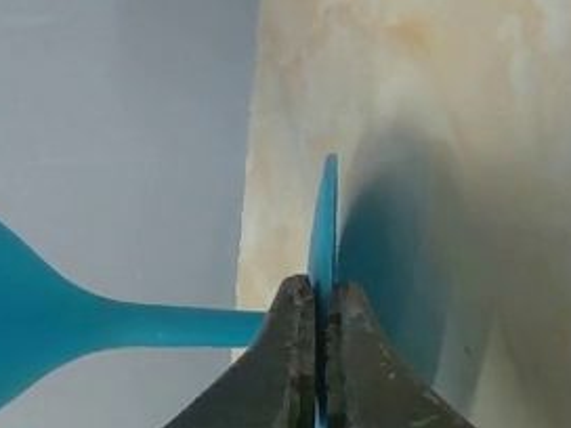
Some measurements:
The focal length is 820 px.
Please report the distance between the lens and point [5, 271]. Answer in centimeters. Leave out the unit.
17.3
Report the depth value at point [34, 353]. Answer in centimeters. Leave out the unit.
17.2
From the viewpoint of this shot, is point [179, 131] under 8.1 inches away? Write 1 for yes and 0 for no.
0
